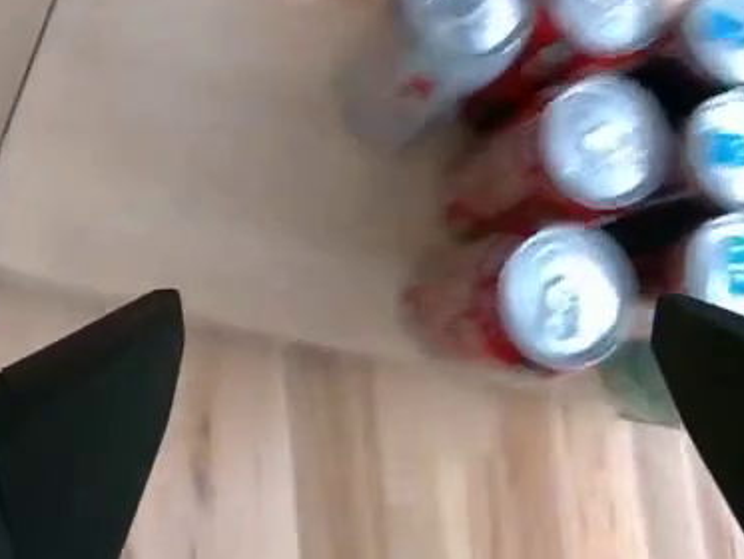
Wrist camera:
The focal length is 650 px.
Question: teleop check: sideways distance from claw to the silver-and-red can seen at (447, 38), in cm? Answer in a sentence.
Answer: With respect to the gripper tips, the lateral displacement of the silver-and-red can seen at (447, 38) is 1.8 centimeters to the right.

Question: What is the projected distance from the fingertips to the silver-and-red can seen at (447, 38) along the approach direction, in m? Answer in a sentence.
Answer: Along the tool axis, the silver-and-red can seen at (447, 38) sits beyond the tool tip by 0.165 meters.

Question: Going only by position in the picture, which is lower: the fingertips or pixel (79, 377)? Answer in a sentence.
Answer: Pixel (79, 377) is lower in the picture.

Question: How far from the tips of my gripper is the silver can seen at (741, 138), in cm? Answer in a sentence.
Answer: Right now, the silver can seen at (741, 138) is 21.4 centimeters from the gripper tips.

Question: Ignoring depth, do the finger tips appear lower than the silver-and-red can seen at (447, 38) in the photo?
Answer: Yes.

